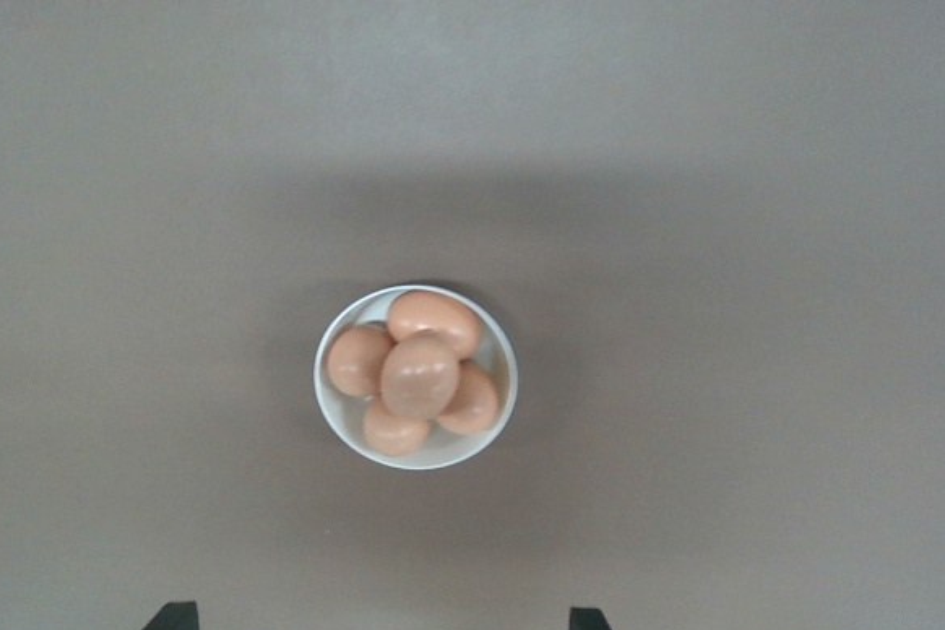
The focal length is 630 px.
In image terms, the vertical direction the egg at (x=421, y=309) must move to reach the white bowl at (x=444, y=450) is down.
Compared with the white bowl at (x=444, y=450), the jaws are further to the left in the image.
